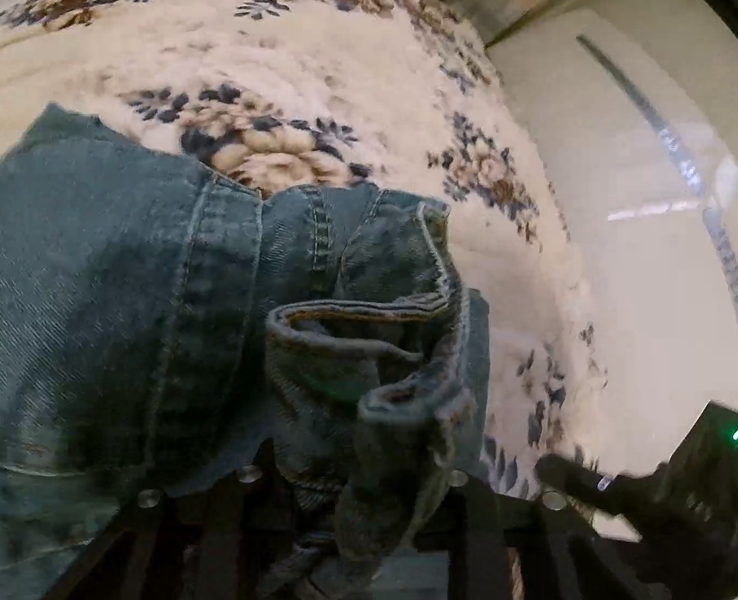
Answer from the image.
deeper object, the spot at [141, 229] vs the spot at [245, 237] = The spot at [245, 237]
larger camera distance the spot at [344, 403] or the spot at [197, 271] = The spot at [197, 271]
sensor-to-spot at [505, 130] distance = 53.2 centimeters
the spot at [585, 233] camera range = 50.9 centimeters
